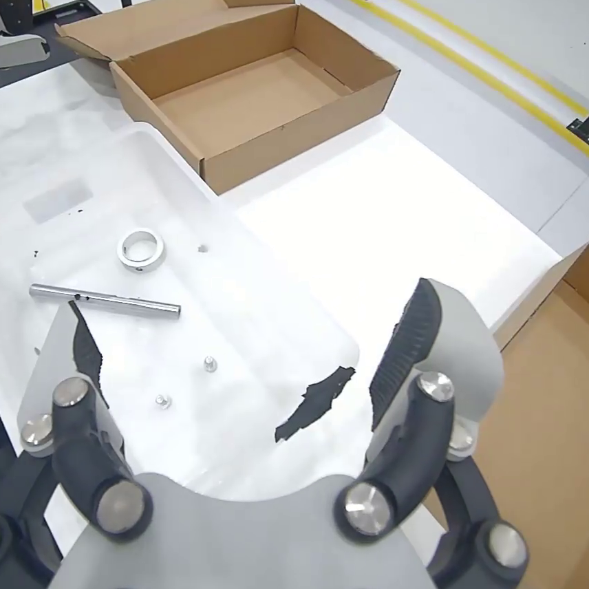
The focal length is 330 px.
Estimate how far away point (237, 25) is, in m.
0.47
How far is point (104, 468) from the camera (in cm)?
6.6
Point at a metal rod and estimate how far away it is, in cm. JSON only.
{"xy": [106, 300], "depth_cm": 31.8}
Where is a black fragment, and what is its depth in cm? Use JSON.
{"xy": [316, 399], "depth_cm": 21.8}
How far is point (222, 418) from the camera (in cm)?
28.6
